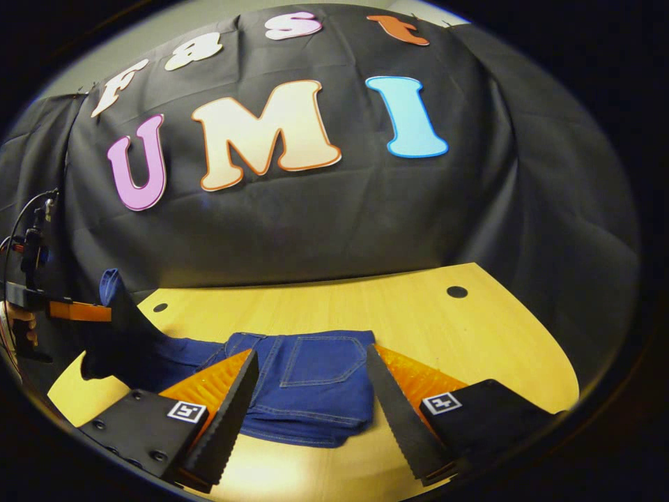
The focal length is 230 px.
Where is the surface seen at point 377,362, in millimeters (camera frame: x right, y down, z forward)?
(30, 83, 128)

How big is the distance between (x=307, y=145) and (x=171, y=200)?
0.421 metres

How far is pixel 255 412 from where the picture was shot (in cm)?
20.7

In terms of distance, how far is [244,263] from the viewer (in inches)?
24.00

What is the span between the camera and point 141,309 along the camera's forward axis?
1.760 feet

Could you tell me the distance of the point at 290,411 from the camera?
0.682ft

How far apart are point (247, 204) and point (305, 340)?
400mm

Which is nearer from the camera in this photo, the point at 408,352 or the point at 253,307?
the point at 408,352

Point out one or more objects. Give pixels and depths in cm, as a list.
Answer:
- yellow wooden table (418,321): 42.4 cm

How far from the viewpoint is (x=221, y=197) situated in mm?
515

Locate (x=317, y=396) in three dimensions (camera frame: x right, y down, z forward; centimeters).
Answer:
(-1.5, 21.0, 22.8)

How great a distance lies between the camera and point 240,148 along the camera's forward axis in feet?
1.564

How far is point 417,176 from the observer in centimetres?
51.3

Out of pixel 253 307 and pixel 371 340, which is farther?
pixel 253 307

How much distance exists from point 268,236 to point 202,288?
34.5 centimetres

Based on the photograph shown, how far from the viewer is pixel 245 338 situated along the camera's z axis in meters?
0.345

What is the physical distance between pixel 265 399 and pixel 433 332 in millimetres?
329
